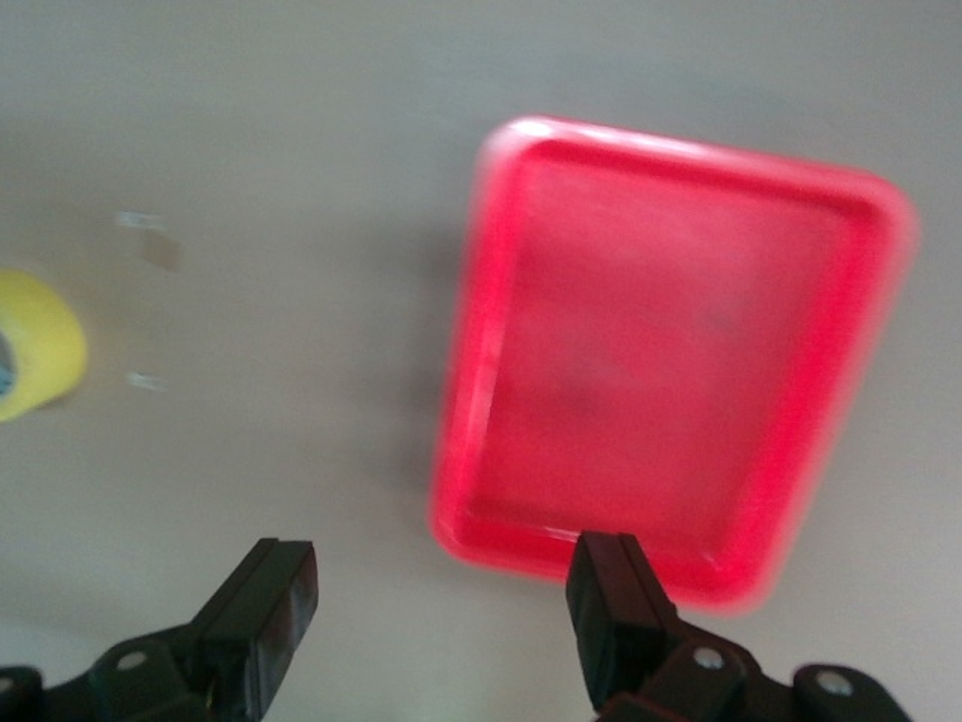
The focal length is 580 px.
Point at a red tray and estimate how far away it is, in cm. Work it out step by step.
Location: (662, 345)
Opposite edges: (456, 333), (850, 402)
Size in pixels = √((850 - 456)² + (402 - 333)²) = 400 px
Actual size ≈ 29.2 cm
Depth = focal length × actual size / size in pixels = 580 × 29.2 / 400 = 42.3 cm
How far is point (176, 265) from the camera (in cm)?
44.3
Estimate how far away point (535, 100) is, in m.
0.380
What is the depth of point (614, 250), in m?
0.404
